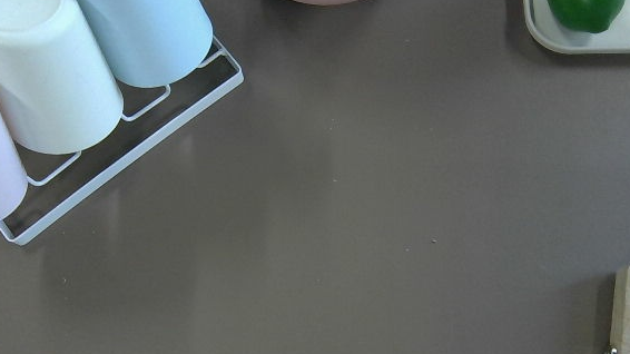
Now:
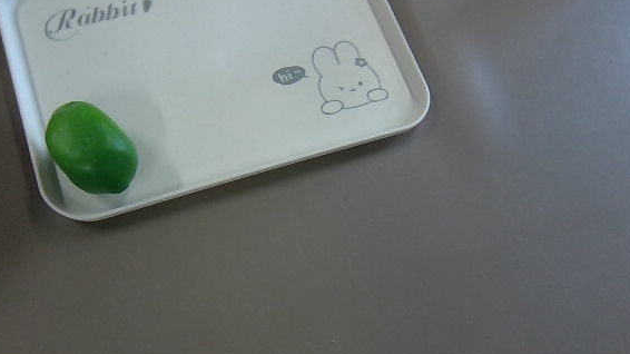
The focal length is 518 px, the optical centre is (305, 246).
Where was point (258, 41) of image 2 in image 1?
out of view
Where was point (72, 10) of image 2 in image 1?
out of view
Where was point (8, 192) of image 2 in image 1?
[490, 13]
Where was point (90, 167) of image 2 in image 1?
[588, 0]
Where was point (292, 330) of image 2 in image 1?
out of view
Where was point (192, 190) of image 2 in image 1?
out of view
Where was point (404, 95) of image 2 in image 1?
out of view
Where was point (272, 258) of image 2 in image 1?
out of view
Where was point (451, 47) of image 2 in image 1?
out of view
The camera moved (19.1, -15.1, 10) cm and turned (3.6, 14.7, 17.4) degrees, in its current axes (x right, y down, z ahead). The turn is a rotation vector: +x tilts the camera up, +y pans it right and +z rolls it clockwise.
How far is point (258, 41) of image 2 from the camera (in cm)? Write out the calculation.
Same point in image 1: out of view, so can't triangulate
Depth by eye ≈ 43.3 cm
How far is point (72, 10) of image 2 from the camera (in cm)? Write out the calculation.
Same point in image 1: out of view, so can't triangulate
Depth by eye ≈ 41.8 cm
